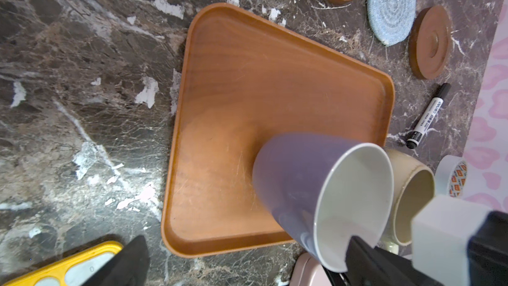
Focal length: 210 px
Aligning the TCP with the beige cup seen at (413, 195) requires a shift to the right.
Aligning the TCP with the lavender cup seen at (303, 188) requires a shift to the right.
The beige cup seen at (413, 195) appears at a camera distance of 0.250 meters.
The range from the camera to the lavender cup seen at (303, 188) is 0.139 meters.
